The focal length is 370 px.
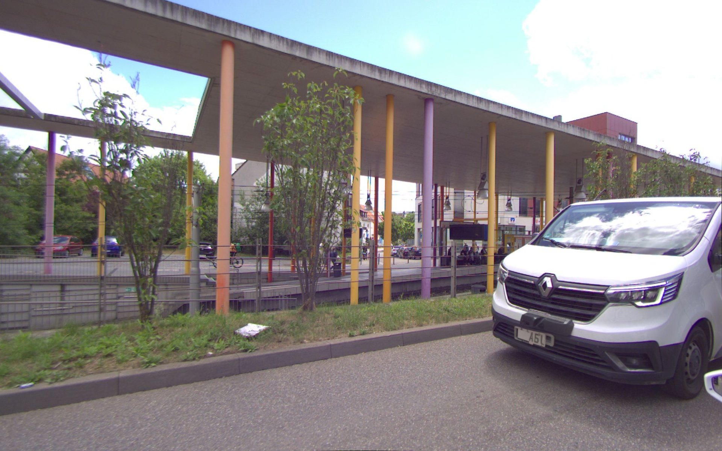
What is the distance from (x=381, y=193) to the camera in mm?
10826

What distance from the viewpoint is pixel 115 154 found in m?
4.07

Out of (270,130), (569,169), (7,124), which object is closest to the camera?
(270,130)

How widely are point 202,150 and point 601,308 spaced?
2029 centimetres

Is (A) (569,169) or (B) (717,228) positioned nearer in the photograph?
(B) (717,228)

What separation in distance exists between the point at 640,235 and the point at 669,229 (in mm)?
1101

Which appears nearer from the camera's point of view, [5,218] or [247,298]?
[247,298]

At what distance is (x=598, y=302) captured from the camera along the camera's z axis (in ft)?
12.3

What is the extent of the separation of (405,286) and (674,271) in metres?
20.3

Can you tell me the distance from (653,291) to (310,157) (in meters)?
4.34

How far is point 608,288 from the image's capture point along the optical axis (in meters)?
3.69

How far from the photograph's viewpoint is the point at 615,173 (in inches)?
367

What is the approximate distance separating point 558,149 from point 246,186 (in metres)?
29.8

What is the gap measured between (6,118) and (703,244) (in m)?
22.1

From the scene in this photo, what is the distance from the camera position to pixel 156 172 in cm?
429

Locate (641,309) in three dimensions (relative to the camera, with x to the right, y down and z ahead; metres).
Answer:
(2.58, 0.73, 3.44)

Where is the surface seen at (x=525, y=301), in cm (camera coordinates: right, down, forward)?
(189, 82, 434)

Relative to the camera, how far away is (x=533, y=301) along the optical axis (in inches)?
166

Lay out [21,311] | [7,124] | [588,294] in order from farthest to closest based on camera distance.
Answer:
[7,124] > [21,311] > [588,294]

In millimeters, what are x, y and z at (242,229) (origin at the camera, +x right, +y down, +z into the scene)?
(-11260, 108, 34320)

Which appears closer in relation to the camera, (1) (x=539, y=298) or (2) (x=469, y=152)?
(1) (x=539, y=298)

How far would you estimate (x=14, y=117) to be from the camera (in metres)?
15.1

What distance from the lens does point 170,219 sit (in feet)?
15.7
